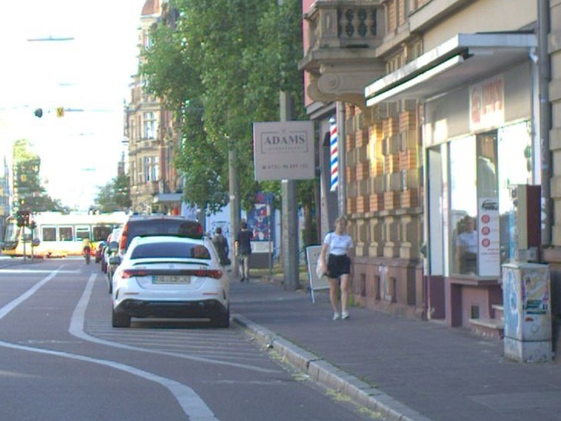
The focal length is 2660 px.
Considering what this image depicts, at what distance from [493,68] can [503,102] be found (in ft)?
3.35

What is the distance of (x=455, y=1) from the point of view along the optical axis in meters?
37.3

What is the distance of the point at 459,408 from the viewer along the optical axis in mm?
21521

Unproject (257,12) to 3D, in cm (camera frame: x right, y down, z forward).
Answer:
(-59, -508, 6876)

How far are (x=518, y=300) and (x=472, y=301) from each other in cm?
283

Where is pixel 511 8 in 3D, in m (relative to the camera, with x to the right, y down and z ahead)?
(2.86, -2.49, 33.18)

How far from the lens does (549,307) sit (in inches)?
1097

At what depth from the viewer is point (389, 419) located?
2206 centimetres

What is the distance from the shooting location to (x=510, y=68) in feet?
109

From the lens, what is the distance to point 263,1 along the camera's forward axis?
6648cm

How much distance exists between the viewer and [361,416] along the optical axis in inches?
876

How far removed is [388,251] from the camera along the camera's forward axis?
49377mm

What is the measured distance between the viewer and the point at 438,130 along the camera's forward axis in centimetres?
4229

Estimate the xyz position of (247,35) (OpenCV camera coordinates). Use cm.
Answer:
(-86, -452, 6906)
